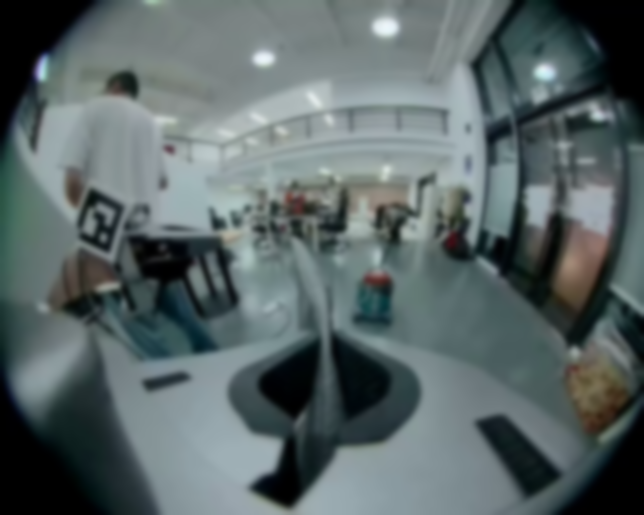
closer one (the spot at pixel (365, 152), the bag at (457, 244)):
bag at (457, 244)
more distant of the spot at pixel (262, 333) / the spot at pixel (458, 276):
spot at pixel (458, 276)
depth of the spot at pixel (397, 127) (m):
3.20
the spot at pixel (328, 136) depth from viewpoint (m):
3.60
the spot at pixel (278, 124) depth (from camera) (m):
4.04
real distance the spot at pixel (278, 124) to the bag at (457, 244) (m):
6.24
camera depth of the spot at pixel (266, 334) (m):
1.17
